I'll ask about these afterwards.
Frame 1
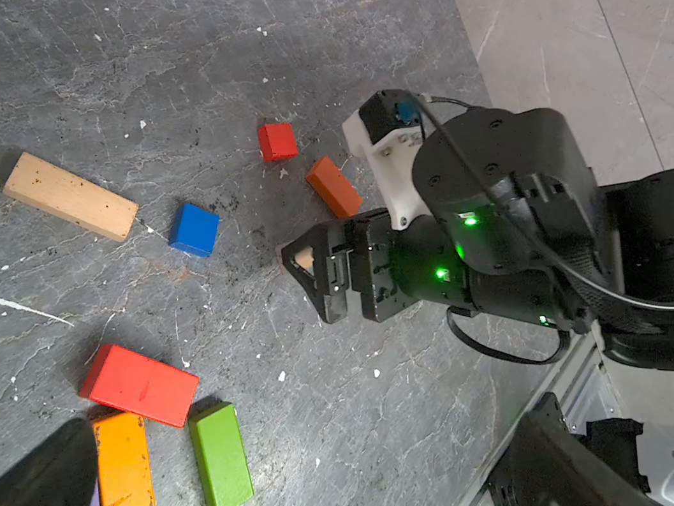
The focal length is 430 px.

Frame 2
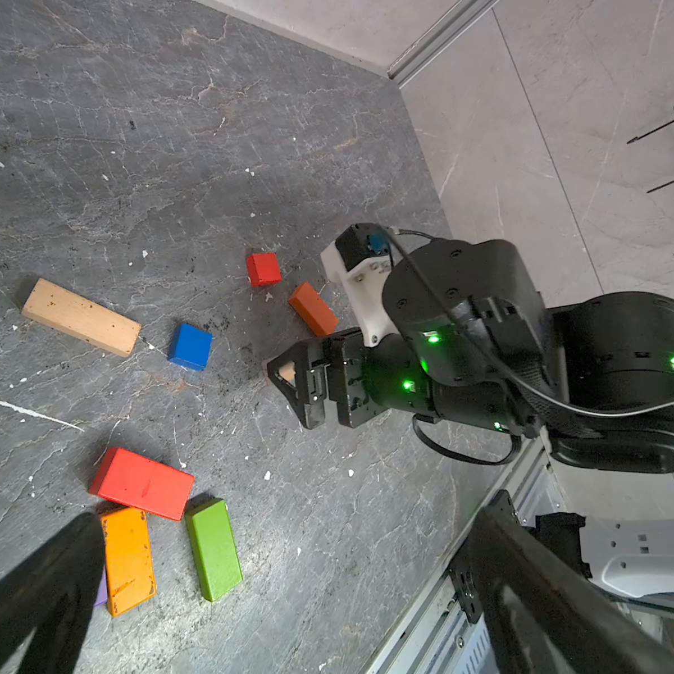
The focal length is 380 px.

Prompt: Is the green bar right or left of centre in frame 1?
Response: Left.

